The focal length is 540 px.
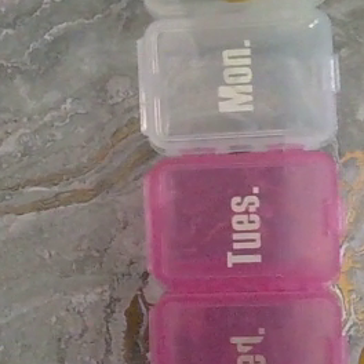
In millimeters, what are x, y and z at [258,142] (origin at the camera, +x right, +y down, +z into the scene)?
(16, -8, 112)

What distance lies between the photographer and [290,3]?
0.362ft

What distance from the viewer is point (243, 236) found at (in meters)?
0.11

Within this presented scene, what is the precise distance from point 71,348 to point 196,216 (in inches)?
2.13

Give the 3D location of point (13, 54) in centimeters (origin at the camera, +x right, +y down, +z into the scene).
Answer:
(-4.3, -3.3, 13.7)

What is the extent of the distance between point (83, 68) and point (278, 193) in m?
0.06

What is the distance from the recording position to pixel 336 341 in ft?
0.37

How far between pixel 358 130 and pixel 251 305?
2.04 inches

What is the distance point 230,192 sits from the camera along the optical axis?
11.2 centimetres

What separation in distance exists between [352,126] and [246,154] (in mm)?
36

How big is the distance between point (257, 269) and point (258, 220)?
0.01 meters

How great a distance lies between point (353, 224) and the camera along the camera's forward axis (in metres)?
0.13

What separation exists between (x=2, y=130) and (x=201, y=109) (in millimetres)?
57

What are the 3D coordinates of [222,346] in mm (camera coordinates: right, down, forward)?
(8, 34, 114)

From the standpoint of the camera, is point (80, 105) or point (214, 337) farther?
point (80, 105)

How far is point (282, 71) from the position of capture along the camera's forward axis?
4.36 inches

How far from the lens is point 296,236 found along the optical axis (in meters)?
0.11

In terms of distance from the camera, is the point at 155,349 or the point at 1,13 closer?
the point at 155,349

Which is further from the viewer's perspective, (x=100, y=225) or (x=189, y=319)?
(x=100, y=225)

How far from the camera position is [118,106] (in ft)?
0.45

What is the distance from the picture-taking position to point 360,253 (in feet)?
0.44
